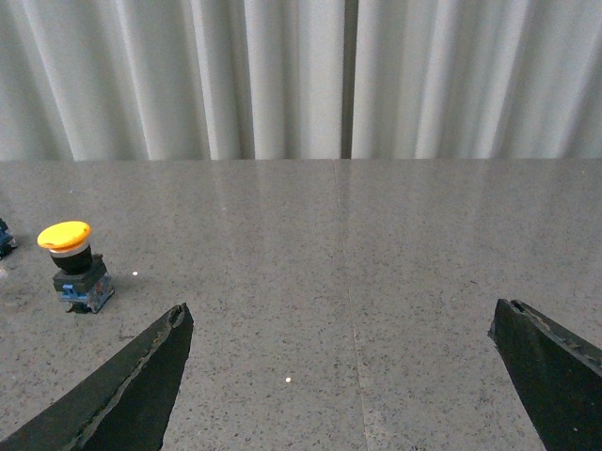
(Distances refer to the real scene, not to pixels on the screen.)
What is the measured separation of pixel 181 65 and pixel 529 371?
70.1 centimetres

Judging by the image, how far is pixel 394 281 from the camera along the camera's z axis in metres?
0.37

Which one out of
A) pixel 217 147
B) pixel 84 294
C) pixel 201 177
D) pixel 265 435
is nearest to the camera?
pixel 265 435

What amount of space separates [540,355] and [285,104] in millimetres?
635

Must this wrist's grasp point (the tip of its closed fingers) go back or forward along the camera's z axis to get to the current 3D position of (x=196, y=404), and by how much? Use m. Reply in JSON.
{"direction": "forward", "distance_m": 0.153}

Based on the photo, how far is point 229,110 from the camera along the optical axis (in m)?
0.67

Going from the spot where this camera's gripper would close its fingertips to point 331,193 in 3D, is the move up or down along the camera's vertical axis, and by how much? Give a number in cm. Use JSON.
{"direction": "up", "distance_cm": 7.7}

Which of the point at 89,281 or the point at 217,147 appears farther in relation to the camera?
the point at 217,147

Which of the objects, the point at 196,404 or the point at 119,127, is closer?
the point at 196,404

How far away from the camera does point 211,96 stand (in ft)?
2.09

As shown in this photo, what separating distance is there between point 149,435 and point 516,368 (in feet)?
0.28

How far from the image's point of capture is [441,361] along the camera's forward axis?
0.928 ft

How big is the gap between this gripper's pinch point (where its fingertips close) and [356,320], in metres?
0.23

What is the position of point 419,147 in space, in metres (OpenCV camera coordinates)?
(0.213, -0.149, 0.678)

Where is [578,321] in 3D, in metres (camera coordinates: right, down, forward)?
(0.238, 0.079, 0.318)

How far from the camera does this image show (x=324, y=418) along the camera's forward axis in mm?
244

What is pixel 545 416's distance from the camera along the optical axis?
0.08 meters

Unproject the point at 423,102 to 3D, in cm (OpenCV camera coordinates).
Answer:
(20.8, -21.7, 63.5)

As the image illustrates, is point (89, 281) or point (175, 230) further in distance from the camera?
point (175, 230)

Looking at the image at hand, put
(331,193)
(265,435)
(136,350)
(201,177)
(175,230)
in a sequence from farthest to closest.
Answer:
(201,177), (331,193), (175,230), (265,435), (136,350)

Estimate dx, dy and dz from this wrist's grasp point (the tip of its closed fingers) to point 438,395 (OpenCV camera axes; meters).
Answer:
(0.087, 0.092, 0.157)

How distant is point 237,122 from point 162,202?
238 millimetres

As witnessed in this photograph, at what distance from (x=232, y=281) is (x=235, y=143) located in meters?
0.40

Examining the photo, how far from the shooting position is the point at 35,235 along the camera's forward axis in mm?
456

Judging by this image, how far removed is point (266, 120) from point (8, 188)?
42.6 cm

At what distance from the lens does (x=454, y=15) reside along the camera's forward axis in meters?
0.56

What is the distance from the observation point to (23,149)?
0.71 metres
